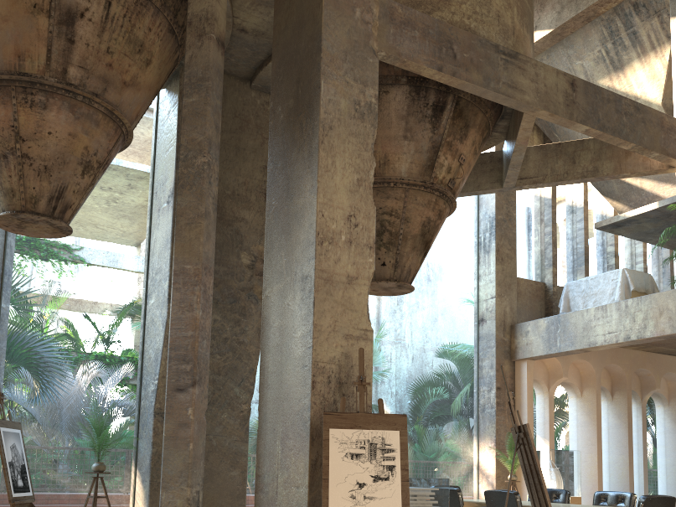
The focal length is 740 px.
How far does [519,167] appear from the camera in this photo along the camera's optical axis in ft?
37.8

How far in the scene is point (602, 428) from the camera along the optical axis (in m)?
51.9

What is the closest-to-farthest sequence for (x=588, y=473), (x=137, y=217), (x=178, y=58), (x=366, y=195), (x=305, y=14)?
1. (x=366, y=195)
2. (x=305, y=14)
3. (x=178, y=58)
4. (x=588, y=473)
5. (x=137, y=217)

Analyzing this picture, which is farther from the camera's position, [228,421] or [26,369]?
[26,369]

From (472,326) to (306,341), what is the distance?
55524 millimetres

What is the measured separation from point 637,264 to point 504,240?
4.13 m

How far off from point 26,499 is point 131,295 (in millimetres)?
15948

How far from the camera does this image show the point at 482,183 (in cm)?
1247

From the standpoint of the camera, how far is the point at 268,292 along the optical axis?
728cm

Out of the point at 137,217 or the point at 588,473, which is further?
the point at 137,217

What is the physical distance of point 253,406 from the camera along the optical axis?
46390 mm

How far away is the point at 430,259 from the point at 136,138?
24.1m

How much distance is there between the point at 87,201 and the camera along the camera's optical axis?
48.2 meters

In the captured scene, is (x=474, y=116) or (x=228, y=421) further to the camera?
(x=474, y=116)

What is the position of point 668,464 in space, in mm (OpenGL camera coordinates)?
(7584, -4788, -16341)

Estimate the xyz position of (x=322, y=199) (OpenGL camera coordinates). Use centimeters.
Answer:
(-13, 46, -671)

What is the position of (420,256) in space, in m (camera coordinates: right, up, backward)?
(1.16, -0.06, -10.47)

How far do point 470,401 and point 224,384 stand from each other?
4755 cm

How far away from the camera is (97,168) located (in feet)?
27.9

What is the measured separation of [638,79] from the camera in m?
14.2

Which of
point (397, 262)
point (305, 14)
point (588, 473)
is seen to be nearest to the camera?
point (305, 14)

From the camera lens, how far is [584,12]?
46.4 ft

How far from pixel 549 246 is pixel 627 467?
493 centimetres
